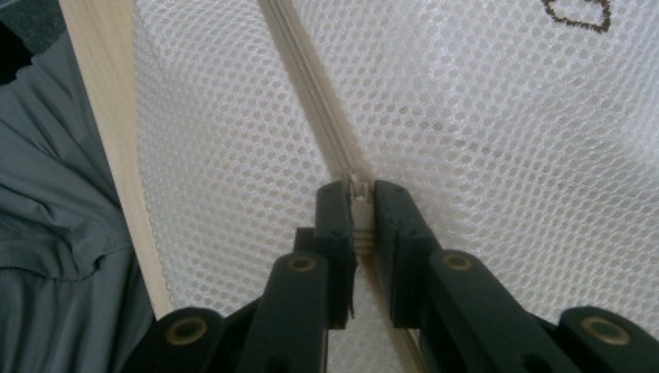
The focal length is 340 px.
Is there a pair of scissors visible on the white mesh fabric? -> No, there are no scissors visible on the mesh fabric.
Compute the depth of the zipper near (311,94) in camera coordinates. -> ~12.7 centimeters
From where the camera is, is the point at (89,78) the more distant one compared to the point at (352,185)? -> Yes
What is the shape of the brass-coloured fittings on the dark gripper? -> The brass-coloured fittings are round.
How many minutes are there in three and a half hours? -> There are 210 minutes in three and a half hours.
From where the camera stands, is the point at (381,269) or the point at (61,97) closer? -> The point at (381,269)
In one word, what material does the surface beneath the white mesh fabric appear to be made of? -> Wood
